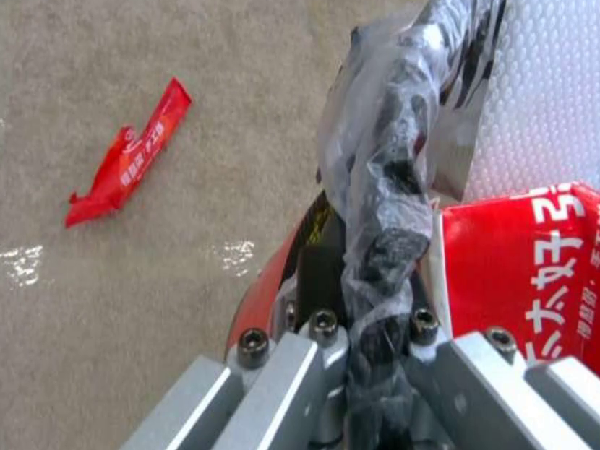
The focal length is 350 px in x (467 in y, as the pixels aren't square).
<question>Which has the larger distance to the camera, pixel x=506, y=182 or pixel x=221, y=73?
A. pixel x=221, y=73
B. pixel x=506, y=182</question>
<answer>A</answer>
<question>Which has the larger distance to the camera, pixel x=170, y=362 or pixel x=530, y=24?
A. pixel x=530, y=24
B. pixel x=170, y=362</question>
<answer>B</answer>
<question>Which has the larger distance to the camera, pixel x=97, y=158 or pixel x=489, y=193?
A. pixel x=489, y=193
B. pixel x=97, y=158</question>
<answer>B</answer>
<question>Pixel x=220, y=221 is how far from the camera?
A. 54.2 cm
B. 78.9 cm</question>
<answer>A</answer>
